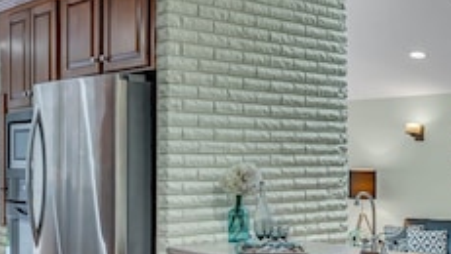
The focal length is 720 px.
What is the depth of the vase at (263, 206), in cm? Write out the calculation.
Endpoints: (263, 179), (262, 240)
Real span ≈ 30.1 cm
Span in pixels = √((263 - 262)² + (240 - 179)²) = 61 px
Depth = focal length · real span / span in pixels = 720 · 30.1 / 61 = 355.3 cm
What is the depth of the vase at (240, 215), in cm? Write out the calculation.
Endpoints: (237, 194), (239, 243)
Real span ≈ 25.0 cm
Span in pixels = √((239 - 237)² + (243 - 194)²) = 49 px
Depth = focal length · real span / span in pixels = 720 · 25.0 / 49 = 367.3 cm
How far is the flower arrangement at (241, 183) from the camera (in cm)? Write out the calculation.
Endpoints: (219, 182), (263, 182)
Real span ≈ 22.4 cm
Span in pixels = 263 - 219 = 44 px
Depth = focal length · real span / span in pixels = 720 · 22.4 / 44 = 366.5 cm
